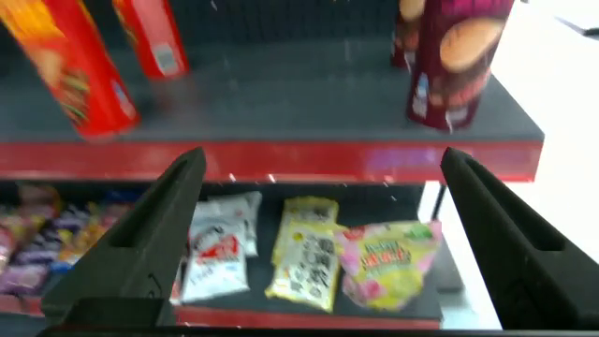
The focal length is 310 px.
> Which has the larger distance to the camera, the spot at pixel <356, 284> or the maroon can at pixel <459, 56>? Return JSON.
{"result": "spot at pixel <356, 284>"}
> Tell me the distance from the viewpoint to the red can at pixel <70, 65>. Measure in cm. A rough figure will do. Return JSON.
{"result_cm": 28}
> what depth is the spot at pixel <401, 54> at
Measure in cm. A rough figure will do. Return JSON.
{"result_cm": 40}
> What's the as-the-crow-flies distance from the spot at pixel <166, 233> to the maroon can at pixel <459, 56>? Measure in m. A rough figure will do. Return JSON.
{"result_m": 0.26}
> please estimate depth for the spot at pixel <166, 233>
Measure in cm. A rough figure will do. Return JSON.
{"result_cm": 9}
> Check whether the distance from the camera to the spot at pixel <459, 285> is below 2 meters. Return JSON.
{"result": true}
